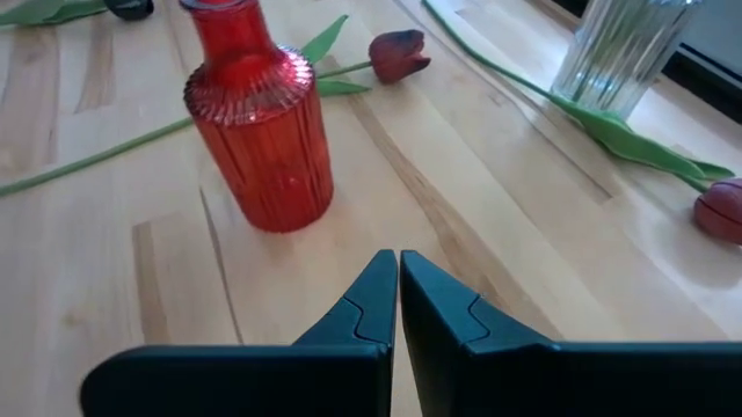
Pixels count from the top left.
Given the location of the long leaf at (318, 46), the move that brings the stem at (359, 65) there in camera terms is 1.3 in to the left, 0.5 in up and 0.2 in back.
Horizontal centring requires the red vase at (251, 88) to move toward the right.
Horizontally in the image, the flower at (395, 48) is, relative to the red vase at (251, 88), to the right.
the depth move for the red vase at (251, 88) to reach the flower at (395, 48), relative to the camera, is farther
